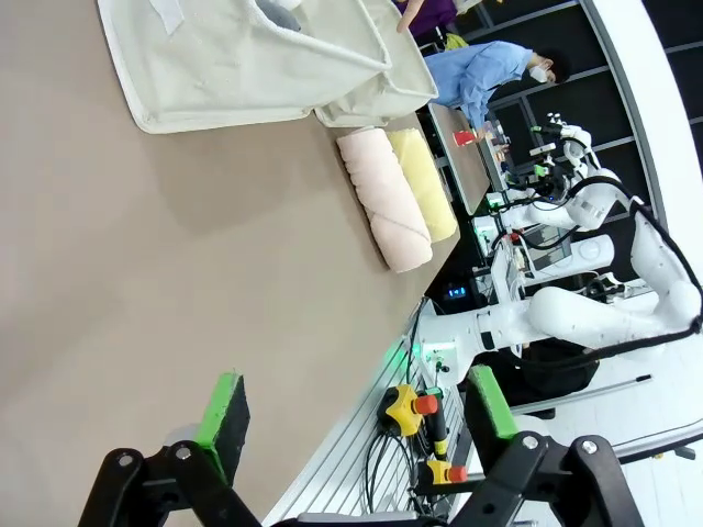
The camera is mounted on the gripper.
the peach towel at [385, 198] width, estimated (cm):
7.6
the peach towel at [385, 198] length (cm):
21.2
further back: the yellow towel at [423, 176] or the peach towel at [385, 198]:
yellow towel
